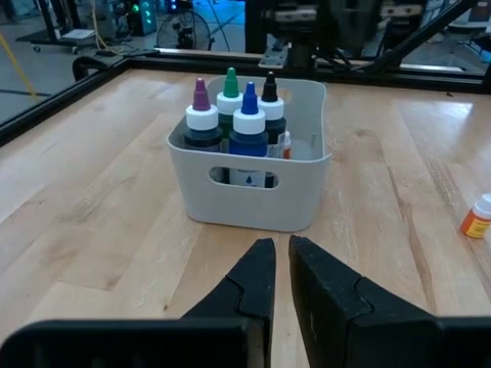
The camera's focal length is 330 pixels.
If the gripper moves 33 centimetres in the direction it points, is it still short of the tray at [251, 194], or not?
No.
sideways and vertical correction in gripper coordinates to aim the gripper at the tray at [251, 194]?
0.8 centimetres to the left and 4.8 centimetres down.
